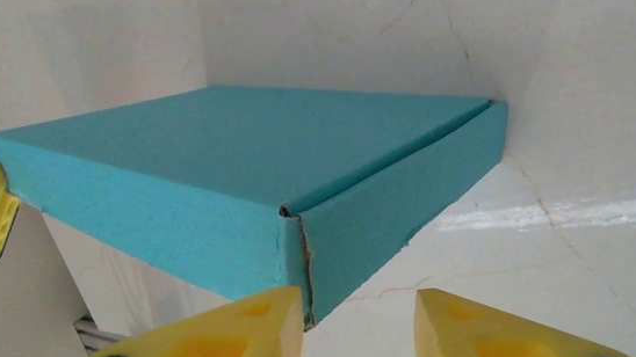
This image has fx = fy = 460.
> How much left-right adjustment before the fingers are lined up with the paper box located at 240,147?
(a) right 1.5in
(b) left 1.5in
(b) left 1.5in
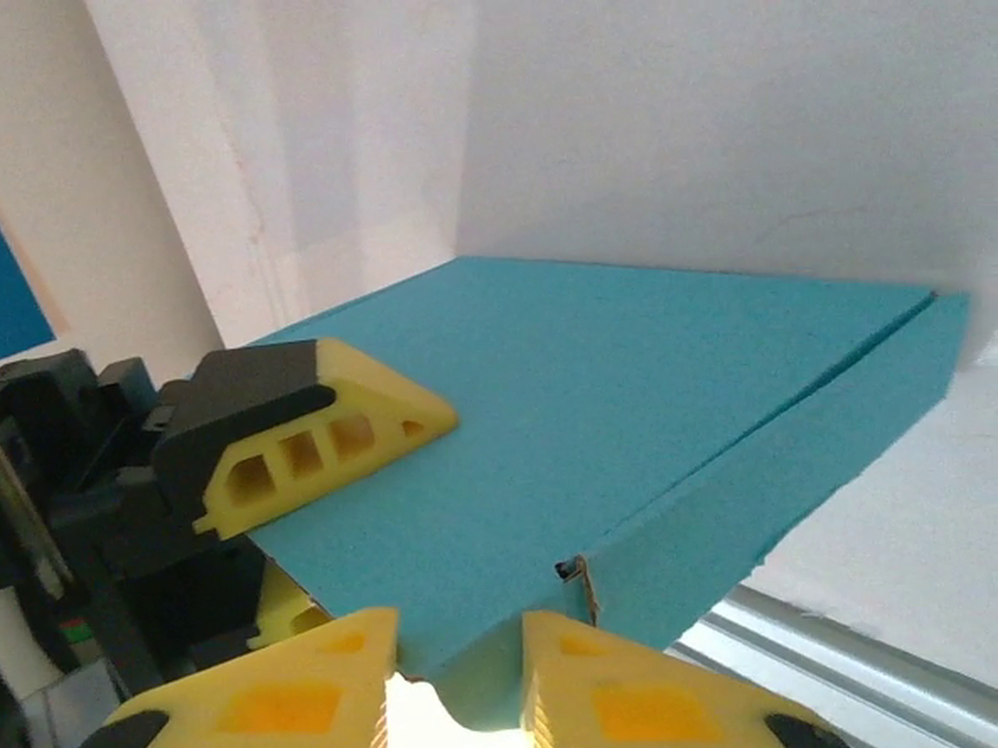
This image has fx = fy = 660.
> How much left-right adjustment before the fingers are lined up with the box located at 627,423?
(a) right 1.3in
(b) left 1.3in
(a) right 1.3in
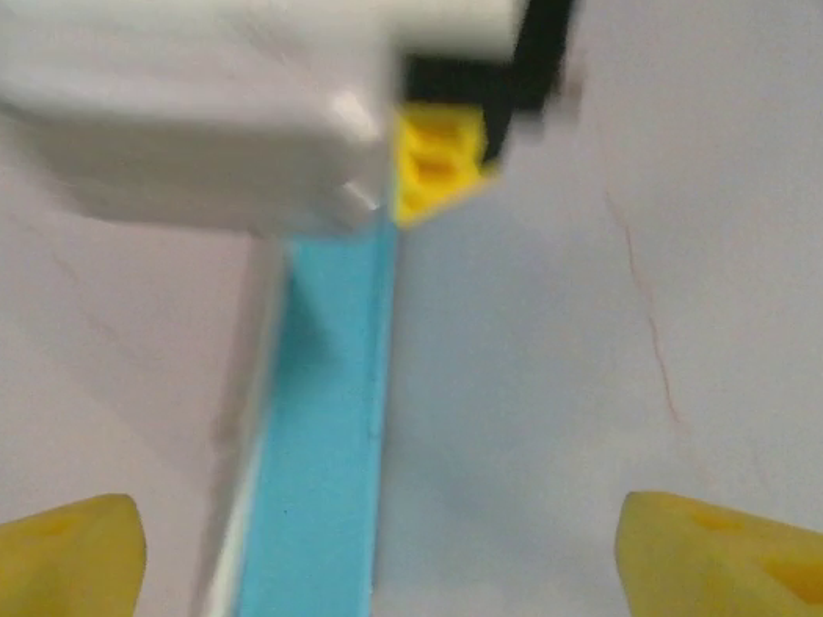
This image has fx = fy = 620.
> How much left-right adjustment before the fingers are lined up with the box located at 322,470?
Left 0.5in
